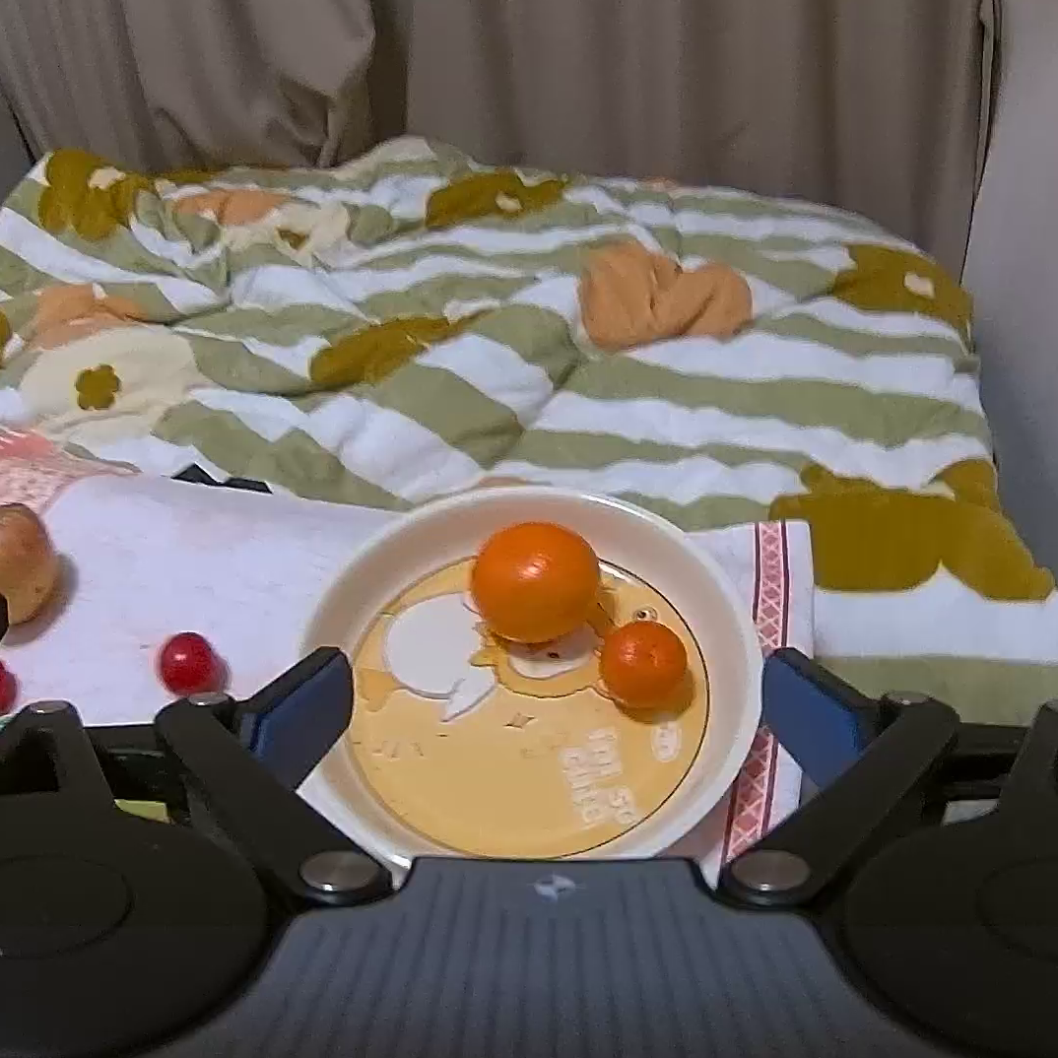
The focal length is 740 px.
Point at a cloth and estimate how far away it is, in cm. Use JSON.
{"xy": [226, 558], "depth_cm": 38.4}
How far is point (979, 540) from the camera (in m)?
0.467
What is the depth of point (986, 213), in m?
1.014
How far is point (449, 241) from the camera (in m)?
1.052
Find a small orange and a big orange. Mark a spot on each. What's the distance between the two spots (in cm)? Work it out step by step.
Small orange: at (642, 660), depth ≈ 29.5 cm
Big orange: at (537, 580), depth ≈ 31.3 cm
Offset in the image plane ≈ 5.3 cm
Depth offset = 31.3 - 29.5 = 1.8 cm
Straight-line distance = sqrt(offset in the image plane^2 + depth offset^2) = sqrt(5.3^2 + 1.8^2) = 5.6 cm
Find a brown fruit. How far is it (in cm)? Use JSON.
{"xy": [5, 563], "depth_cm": 31.9}
